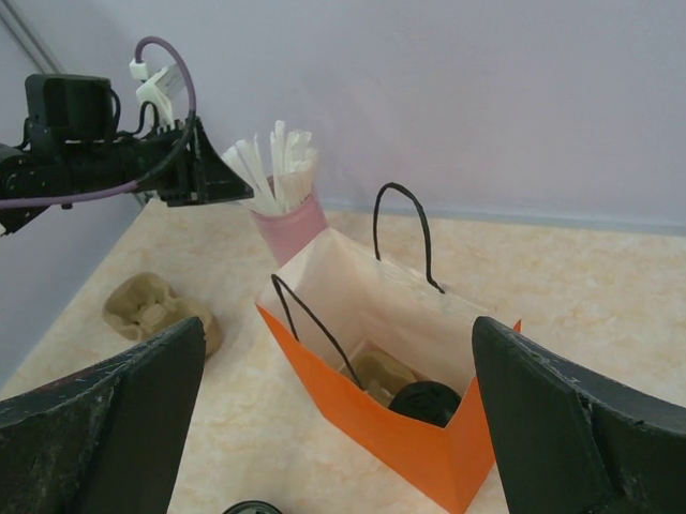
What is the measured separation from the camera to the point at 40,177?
1.391 feet

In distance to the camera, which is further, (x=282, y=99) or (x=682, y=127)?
(x=282, y=99)

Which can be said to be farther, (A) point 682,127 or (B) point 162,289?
(B) point 162,289

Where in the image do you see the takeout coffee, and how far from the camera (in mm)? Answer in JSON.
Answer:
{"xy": [423, 403], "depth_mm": 476}

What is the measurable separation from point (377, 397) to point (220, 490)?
0.23m

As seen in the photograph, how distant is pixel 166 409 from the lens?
11.5cm

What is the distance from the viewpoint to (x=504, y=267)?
2.350 ft

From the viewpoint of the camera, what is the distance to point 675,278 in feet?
2.09

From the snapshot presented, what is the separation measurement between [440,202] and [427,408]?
44.9 centimetres

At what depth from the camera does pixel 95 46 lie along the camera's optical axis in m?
0.81

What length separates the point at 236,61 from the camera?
0.74 meters

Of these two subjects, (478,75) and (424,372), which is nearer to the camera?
(424,372)

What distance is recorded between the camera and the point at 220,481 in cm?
60.2

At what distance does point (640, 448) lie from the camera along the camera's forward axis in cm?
6.4

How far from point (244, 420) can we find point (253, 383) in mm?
55

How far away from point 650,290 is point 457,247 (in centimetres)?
28.0

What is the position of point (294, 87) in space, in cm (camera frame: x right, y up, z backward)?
(-7.8, 27.2, -74.5)

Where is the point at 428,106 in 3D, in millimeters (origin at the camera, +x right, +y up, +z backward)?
(128, 226, -694)
